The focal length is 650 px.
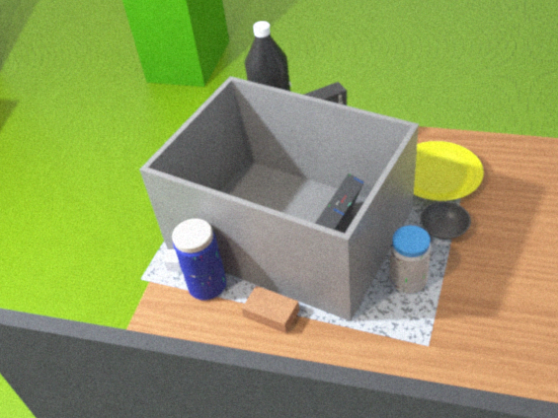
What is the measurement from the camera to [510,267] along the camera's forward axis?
118.4 cm

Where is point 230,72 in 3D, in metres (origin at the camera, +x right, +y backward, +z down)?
(-0.210, -2.816, -0.594)

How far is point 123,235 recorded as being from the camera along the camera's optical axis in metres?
2.202

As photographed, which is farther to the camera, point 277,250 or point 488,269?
point 488,269

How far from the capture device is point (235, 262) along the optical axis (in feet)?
3.919

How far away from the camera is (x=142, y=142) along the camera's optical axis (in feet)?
8.327

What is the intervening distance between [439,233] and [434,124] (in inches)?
50.34

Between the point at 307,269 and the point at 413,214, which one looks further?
the point at 413,214

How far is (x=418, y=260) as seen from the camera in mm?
1093

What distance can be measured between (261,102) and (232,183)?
203mm

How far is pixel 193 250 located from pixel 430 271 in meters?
0.439

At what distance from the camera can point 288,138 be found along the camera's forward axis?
52.50 inches

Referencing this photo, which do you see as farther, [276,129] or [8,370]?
[276,129]

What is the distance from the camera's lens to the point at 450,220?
127.1 centimetres

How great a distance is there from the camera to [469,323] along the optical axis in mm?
1110

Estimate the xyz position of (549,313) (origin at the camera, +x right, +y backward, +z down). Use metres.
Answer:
(0.468, -1.109, 0.180)

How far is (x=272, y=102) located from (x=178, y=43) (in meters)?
1.468
